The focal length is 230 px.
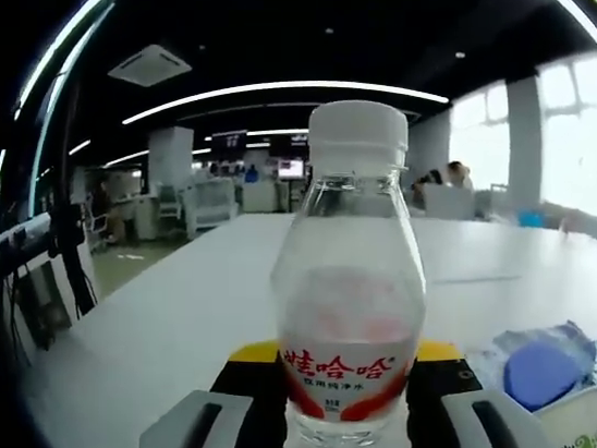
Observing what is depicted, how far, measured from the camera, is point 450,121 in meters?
3.524

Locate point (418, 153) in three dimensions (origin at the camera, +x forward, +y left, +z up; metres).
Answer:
(5.026, -2.921, 1.846)

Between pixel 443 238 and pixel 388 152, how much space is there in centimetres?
64.5

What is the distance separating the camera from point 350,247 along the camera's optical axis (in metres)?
0.061

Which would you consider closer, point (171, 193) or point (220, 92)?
point (171, 193)

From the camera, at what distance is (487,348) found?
13.5 cm

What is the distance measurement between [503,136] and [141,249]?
5558 millimetres

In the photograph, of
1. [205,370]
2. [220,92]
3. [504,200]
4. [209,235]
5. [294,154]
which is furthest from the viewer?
[220,92]

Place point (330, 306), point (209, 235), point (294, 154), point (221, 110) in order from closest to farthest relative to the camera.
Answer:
point (330, 306) < point (209, 235) < point (294, 154) < point (221, 110)

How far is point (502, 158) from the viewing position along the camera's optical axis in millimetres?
2148

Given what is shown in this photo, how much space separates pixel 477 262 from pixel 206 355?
1.675 feet

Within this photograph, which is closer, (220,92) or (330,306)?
(330,306)

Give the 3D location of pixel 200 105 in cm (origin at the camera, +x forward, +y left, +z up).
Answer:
(454.6, 237.1, 275.7)

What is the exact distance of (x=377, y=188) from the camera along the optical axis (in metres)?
0.063

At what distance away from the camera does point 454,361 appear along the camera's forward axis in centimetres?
6.1

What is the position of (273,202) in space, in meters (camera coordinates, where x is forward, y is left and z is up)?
(4.778, 0.512, 0.452)

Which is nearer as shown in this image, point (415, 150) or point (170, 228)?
point (170, 228)

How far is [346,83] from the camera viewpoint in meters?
3.372

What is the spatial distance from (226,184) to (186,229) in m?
1.254

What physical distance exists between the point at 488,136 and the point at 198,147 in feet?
19.544

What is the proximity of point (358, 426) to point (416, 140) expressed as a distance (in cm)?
622.3

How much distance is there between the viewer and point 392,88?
3.285 meters

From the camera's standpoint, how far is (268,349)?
90 millimetres
